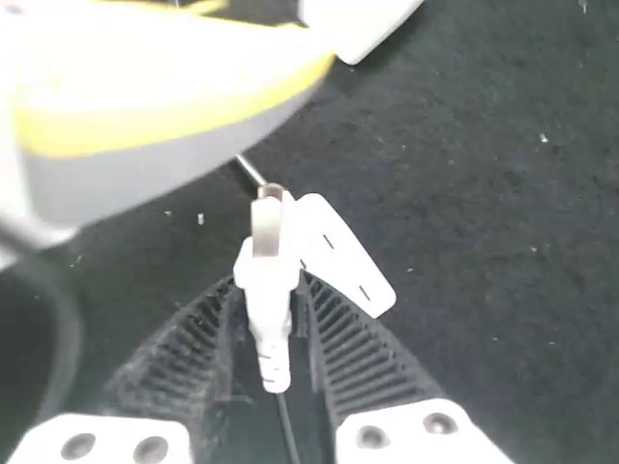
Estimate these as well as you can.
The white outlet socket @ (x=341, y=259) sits 15.2 cm from the camera.
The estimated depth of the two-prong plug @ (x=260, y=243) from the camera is 10.6 cm.
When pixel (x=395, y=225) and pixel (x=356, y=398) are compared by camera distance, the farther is pixel (x=395, y=225).
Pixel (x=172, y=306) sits 16.2 cm from the camera.
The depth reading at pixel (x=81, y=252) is 16.1 cm.
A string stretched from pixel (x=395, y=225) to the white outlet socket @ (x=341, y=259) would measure 3.0 cm.
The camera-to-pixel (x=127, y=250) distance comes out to 16.2 cm.
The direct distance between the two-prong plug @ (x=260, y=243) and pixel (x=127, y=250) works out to 7.8 cm.
